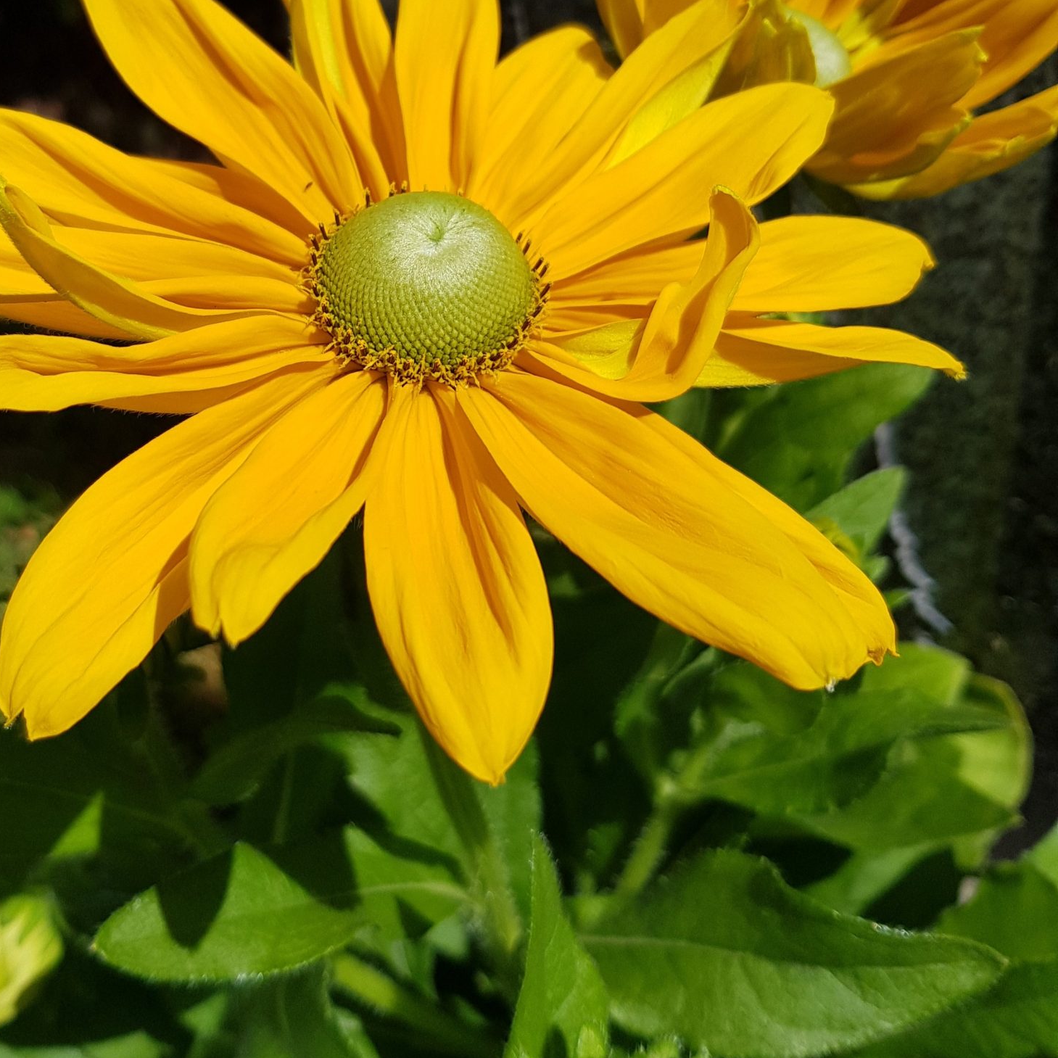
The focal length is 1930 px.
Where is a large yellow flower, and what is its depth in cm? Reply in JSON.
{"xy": [403, 332], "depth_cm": 20.9}
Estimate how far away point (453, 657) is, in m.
0.182
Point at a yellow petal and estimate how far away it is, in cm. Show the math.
Location: (680, 529)
Endpoints: (465, 388), (873, 659)
Apparent span = √((873 - 465)² + (659 - 388)²) = 490 px
True span ≈ 4.8 cm
Depth = focal length · true span / apparent span = 1930 · 4.8 / 490 = 18.9 cm
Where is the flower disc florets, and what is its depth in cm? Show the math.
Location: (426, 288)
Endpoints: (307, 269), (542, 304)
Apparent span = √((542 - 307)² + (304 - 269)²) = 238 px
True span ≈ 2.6 cm
Depth = focal length · true span / apparent span = 1930 · 2.6 / 238 = 21.1 cm
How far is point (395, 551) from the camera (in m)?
0.190
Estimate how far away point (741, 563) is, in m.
0.183
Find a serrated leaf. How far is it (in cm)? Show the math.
Location: (771, 965)
Endpoints: (589, 943), (990, 984)
Apparent span = √((990 - 589)² + (984 - 943)²) = 403 px
True span ≈ 4.8 cm
Depth = focal length · true span / apparent span = 1930 · 4.8 / 403 = 23.0 cm
